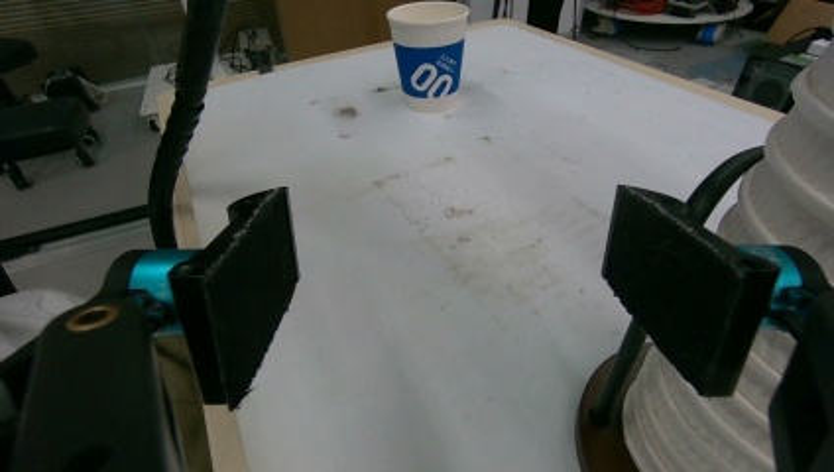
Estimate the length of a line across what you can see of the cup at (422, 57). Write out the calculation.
Real size ≈ 6.5 cm
Endpoints: (396, 57), (461, 57)
Size in the image = 461 − 396 = 65 px
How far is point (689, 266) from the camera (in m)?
0.075
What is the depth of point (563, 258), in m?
0.277
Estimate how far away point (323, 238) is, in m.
0.303
